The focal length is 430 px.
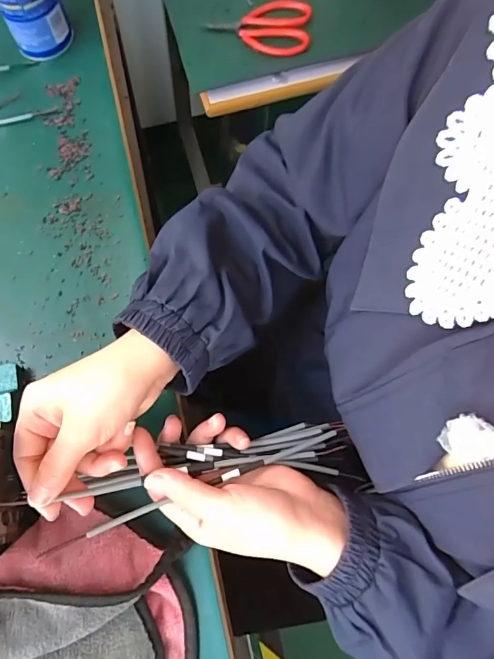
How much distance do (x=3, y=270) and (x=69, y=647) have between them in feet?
1.022

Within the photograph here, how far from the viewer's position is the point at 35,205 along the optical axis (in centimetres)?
41.1

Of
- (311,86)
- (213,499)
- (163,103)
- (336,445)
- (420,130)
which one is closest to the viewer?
(420,130)

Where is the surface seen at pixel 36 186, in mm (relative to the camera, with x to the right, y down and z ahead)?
(-217, -146, 419)

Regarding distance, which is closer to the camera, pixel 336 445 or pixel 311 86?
pixel 336 445

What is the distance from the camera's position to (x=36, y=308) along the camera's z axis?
381 mm

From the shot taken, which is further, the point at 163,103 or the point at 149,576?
the point at 163,103

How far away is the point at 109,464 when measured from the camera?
278 millimetres

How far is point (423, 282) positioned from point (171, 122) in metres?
1.197

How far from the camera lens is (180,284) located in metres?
0.287

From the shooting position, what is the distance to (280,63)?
478 millimetres

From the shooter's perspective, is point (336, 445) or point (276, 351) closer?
point (336, 445)

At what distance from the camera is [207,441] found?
327 mm

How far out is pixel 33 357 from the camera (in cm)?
36.7

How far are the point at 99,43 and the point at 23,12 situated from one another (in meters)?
0.093

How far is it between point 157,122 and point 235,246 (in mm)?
1090

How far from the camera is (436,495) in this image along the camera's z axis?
27.9 cm

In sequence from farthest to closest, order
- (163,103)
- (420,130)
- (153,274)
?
(163,103), (153,274), (420,130)

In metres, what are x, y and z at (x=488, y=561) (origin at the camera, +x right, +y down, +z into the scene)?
(0.129, 0.126, 0.252)

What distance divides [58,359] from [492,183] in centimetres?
33.4

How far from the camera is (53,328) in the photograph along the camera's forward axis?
37.7 cm

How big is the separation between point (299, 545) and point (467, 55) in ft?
0.949

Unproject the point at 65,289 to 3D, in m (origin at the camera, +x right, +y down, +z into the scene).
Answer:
(-0.171, -0.037, 0.386)
